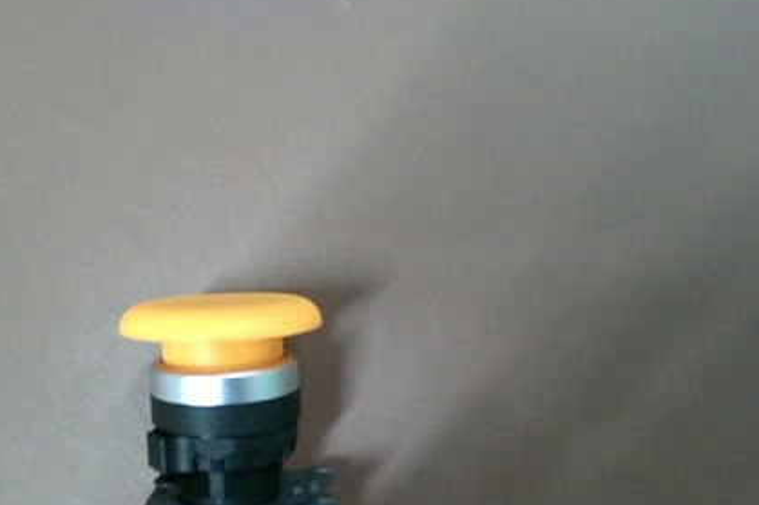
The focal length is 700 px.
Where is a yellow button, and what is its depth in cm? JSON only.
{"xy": [207, 330], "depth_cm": 12.9}
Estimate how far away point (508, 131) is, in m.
0.152
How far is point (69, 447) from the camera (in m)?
0.173
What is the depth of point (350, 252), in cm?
15.9
